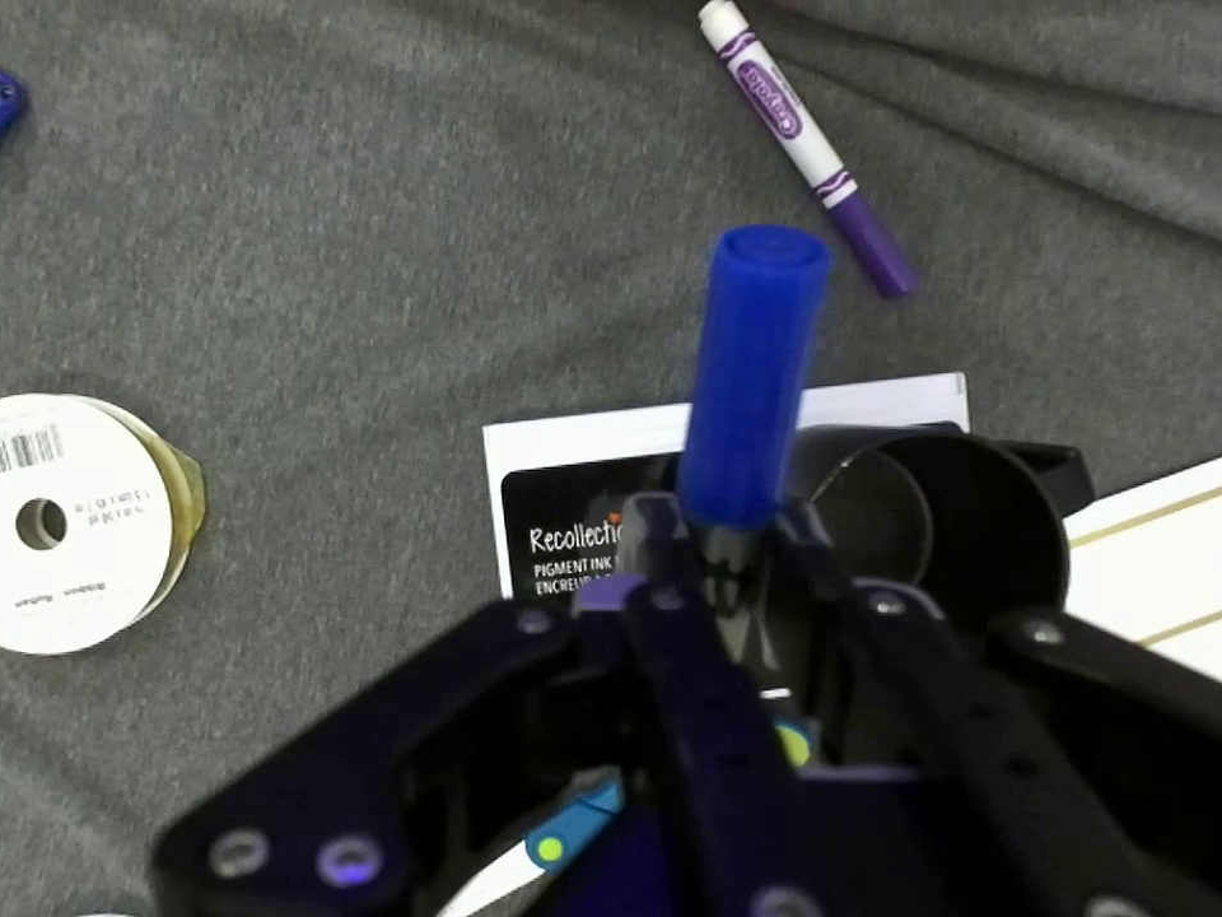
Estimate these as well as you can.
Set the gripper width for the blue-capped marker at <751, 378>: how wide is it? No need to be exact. About 17 millimetres
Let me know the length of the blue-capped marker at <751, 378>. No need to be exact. About 51 millimetres
